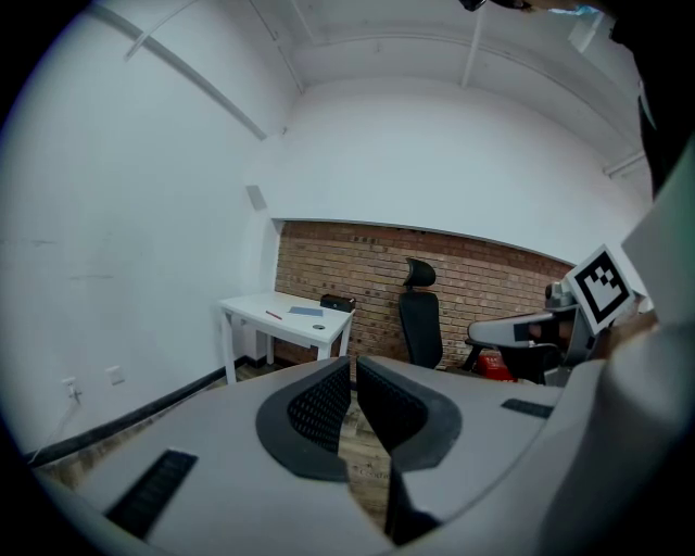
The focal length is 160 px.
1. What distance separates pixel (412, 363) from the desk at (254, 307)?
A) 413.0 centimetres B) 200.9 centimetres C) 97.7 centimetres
C)
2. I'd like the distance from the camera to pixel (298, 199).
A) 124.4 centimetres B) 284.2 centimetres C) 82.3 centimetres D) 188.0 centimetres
A)
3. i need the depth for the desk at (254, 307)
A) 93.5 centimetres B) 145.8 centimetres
A)
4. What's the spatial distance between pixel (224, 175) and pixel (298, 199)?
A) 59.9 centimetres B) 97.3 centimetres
A)
